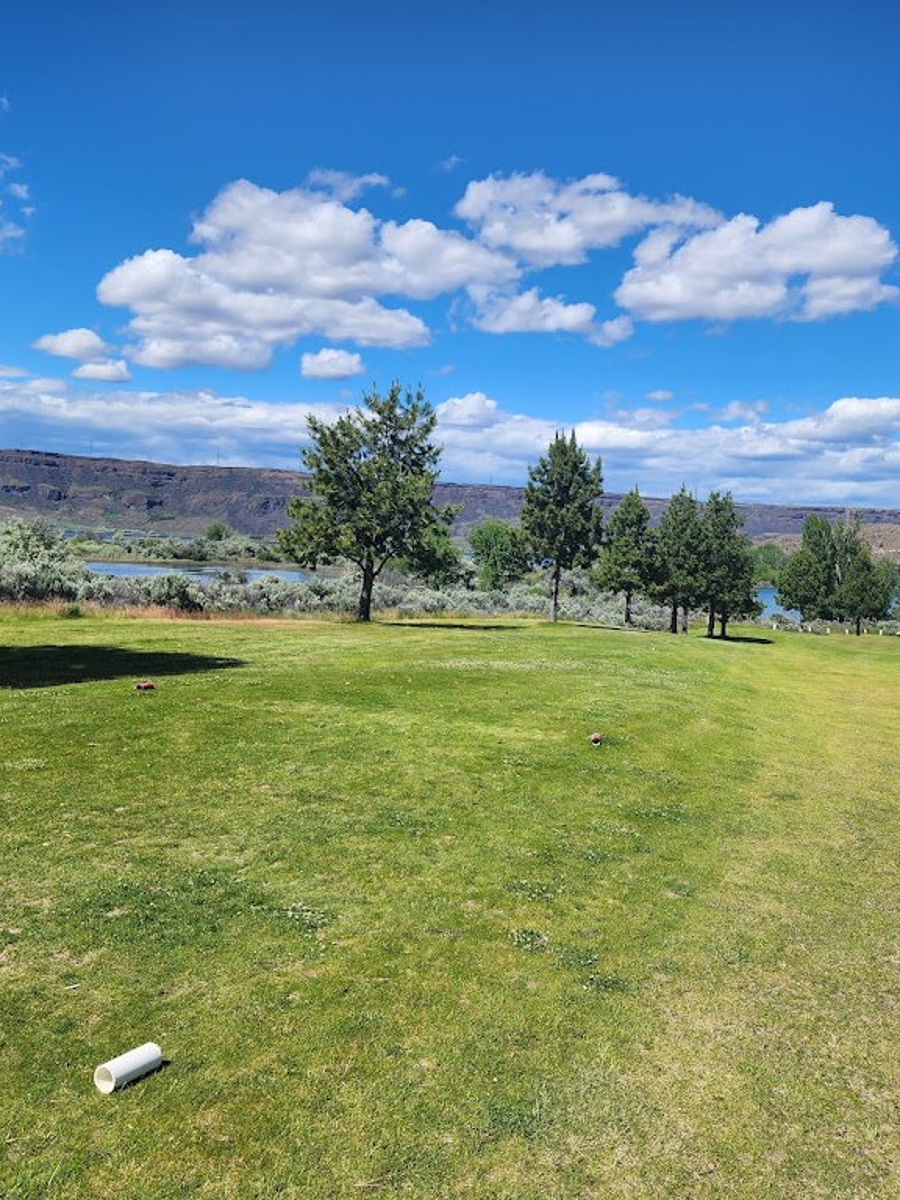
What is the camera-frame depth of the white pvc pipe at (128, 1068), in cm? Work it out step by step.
Edge pixels: (94, 1084), (162, 1051)
Actual size across the view ~ 42.6 cm
Size in pixels = sqrt((162 - 94)**2 + (1084 - 1051)**2) = 76 px
Focal length ~ 770 px
Distance from the camera = focal length * actual size / size in pixels = 770 * 42.6 / 76 = 431.6 cm
